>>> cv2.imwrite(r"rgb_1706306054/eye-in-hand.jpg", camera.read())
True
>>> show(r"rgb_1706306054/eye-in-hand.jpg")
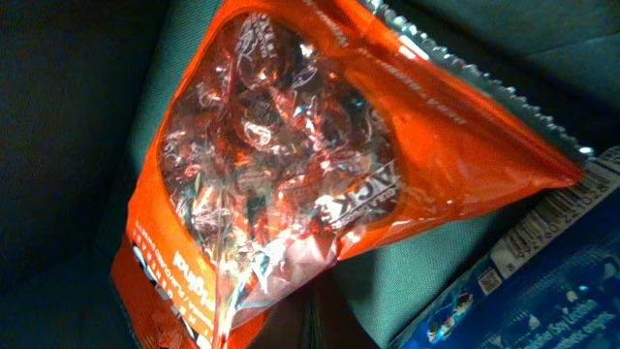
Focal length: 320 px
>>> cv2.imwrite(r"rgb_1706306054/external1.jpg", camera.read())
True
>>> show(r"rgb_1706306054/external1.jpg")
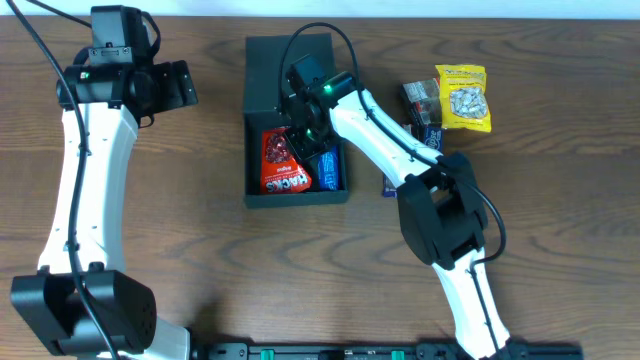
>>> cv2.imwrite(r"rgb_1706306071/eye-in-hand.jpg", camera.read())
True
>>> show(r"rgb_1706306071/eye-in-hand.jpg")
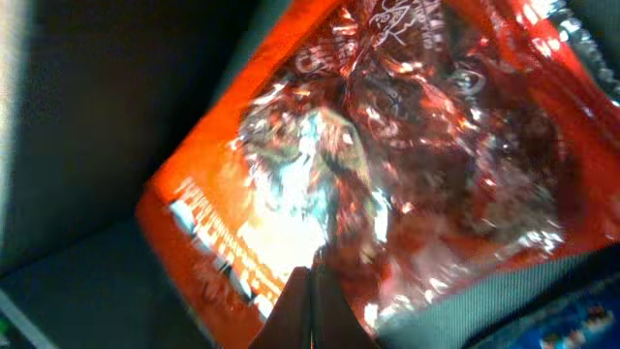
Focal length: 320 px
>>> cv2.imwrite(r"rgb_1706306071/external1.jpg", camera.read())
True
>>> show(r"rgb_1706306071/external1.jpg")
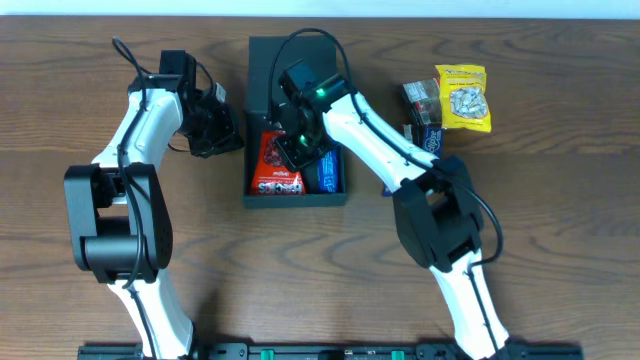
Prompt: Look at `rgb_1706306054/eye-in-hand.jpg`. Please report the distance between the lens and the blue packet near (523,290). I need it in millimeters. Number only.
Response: 83

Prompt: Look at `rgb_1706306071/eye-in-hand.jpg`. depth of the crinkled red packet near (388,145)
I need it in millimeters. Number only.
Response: 108

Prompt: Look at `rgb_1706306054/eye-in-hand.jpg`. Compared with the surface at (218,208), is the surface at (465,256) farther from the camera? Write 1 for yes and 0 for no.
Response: 1

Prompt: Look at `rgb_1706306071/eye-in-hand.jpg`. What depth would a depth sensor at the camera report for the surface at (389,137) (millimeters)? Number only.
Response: 107

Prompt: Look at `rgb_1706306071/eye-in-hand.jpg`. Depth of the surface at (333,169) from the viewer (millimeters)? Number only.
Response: 114

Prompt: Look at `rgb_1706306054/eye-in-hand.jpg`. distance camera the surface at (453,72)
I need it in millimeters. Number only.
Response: 76

